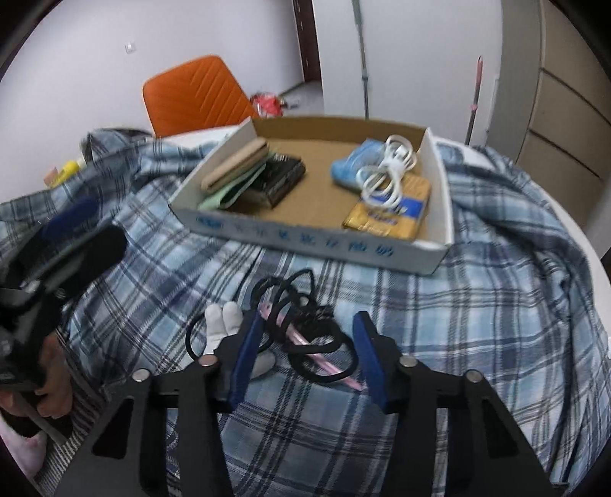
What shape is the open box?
The open box is rectangular and shallow.
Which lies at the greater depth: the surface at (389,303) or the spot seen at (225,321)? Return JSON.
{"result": "surface at (389,303)"}
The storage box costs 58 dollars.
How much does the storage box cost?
The storage box costs 58 dollars.
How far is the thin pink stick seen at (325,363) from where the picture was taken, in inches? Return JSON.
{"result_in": 5.3}
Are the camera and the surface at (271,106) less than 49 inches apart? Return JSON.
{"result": false}
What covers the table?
A blue and white plaid cloth covers the table.
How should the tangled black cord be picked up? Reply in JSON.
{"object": "tangled black cord", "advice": "Grip a raised loop and lift slowly so it doesn't drag nearby items."}
